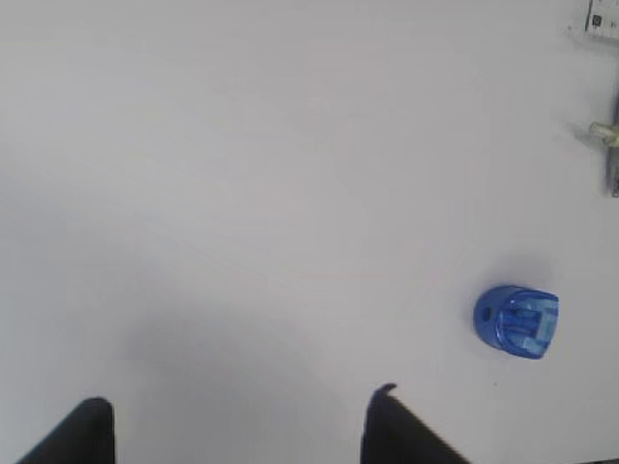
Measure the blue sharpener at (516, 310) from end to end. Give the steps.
True size ≈ 3.6 cm
Edges: (506, 352), (523, 285)
Size in the image = √((523 - 506)² + (352 - 285)²) = 69 px
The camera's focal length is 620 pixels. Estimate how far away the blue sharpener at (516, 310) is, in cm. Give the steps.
Distance from the camera = focal length × true size / size in the image = 620 × 3.6 / 69 = 32.3 cm
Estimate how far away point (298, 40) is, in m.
0.295
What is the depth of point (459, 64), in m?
0.311
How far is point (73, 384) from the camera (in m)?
0.297
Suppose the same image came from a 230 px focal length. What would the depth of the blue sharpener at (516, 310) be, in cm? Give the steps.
Distance from the camera = focal length × true size / size in the image = 230 × 3.6 / 69 = 12.0 cm
